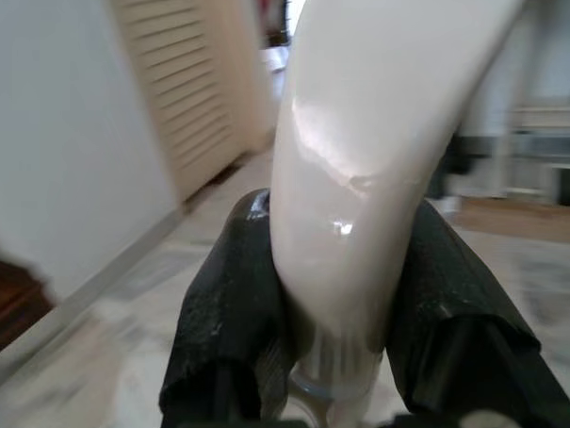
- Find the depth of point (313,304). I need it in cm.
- about 6.3 centimeters
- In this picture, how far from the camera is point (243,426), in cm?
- about 7.9 centimeters
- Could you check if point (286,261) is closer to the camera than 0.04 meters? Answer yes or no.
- no
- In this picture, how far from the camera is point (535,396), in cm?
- about 8.3 centimeters
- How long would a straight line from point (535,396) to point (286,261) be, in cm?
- about 6.6 centimeters
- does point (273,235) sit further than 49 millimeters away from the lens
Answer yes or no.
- yes
